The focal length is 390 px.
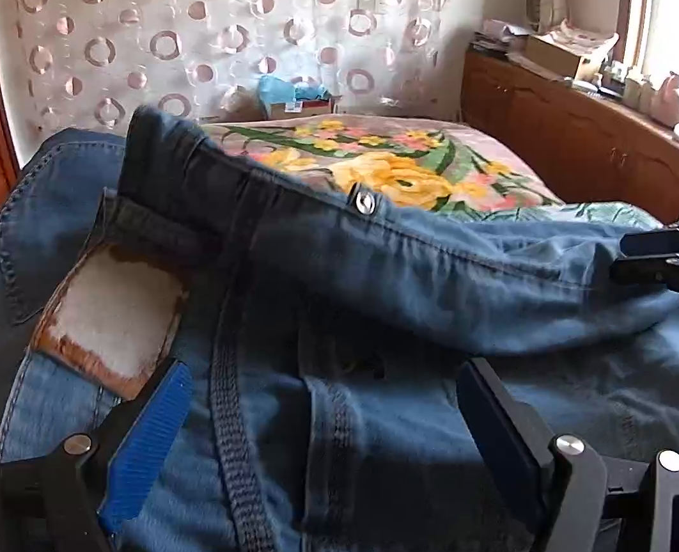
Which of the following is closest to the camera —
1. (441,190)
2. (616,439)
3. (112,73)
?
(616,439)

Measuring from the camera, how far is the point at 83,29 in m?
1.222

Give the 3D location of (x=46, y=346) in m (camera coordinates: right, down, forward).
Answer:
(-0.102, 0.026, 0.109)

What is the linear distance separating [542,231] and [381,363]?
203 millimetres

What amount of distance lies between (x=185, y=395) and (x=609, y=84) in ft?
6.356

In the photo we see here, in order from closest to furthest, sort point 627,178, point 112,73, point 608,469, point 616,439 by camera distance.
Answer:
point 608,469 < point 616,439 < point 627,178 < point 112,73

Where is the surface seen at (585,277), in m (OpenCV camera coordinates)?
(0.146, 0.002, 0.202)

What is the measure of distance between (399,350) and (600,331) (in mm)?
123

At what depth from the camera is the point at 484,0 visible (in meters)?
1.656

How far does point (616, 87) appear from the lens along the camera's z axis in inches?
50.31

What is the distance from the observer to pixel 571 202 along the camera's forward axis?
1.416 m

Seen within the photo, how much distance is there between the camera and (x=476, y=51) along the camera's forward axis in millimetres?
1766

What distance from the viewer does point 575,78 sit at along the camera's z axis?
4.243 feet

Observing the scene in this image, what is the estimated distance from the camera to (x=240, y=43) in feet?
5.013

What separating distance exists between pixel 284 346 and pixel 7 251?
0.174m

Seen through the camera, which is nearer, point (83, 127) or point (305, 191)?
point (305, 191)

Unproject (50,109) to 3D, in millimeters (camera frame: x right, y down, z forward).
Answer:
(-1368, -785, 1388)

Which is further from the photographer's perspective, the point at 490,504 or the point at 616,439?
the point at 616,439

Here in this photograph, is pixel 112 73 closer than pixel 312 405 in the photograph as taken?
No

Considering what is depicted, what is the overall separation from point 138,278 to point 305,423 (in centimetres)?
9.2

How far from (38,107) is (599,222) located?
2.116 m

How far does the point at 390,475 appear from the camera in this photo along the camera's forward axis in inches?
4.96

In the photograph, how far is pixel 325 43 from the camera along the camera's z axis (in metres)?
1.636
